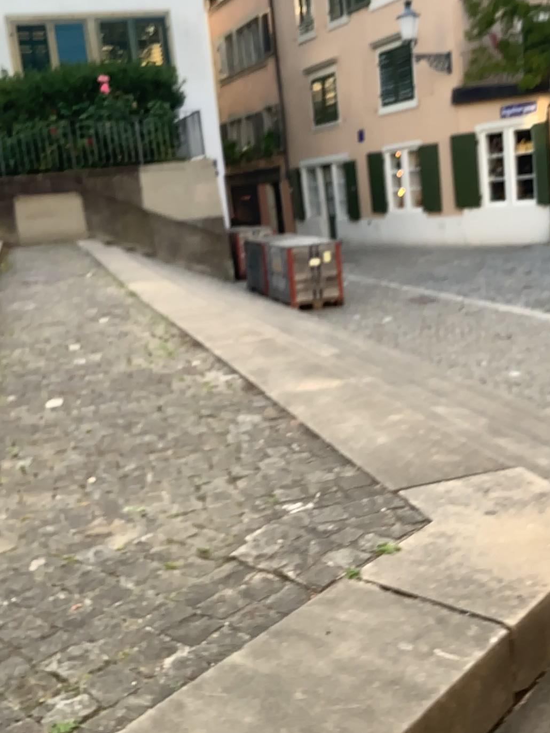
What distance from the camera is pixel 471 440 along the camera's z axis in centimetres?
231

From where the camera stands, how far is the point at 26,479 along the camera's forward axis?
2.37 m

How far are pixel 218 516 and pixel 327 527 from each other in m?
0.28

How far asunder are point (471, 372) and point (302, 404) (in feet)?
6.53

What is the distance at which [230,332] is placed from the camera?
404cm

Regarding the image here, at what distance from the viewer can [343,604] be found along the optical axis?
1548 millimetres

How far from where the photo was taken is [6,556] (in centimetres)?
192

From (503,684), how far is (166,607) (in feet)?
2.01

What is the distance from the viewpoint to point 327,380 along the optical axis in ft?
10.0

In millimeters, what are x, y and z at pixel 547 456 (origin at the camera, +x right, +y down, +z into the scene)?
(770, 254, 2439)

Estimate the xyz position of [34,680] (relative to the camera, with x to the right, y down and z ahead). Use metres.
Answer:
(-0.39, 0.52, 1.45)

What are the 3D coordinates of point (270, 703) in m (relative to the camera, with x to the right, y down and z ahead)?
(-0.01, 0.50, 1.30)

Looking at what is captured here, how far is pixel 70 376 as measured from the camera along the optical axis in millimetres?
3499

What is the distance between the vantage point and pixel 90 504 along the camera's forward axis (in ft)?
7.09

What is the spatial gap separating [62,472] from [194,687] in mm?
1155

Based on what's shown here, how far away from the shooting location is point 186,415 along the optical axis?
2841 millimetres
